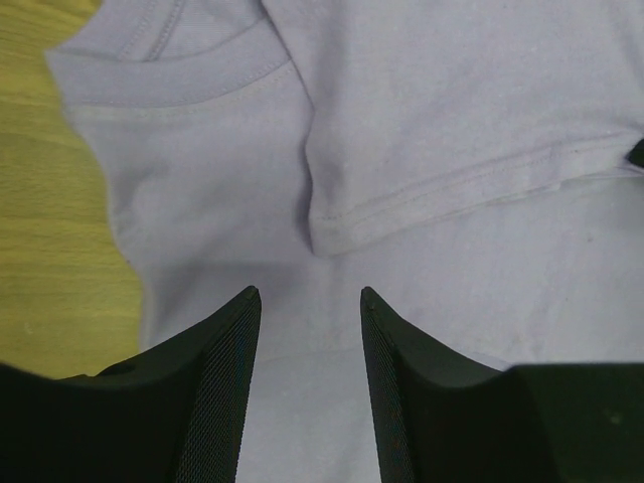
For the spot at pixel [23, 90] versus the spot at pixel [328, 431], closer to the camera is the spot at pixel [23, 90].
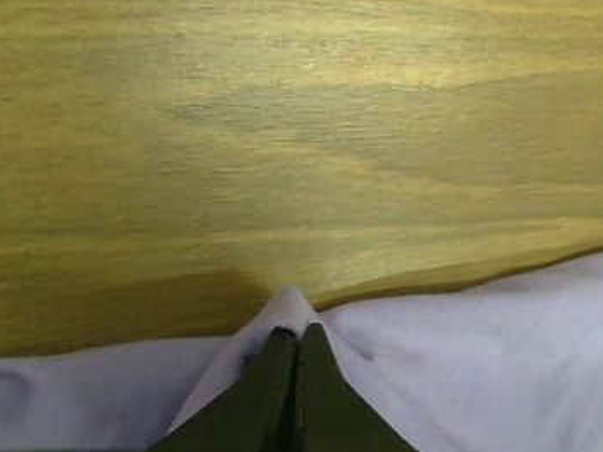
For the spot at pixel [540, 124] versus the spot at pixel [219, 126], closer to the camera is the spot at pixel [219, 126].
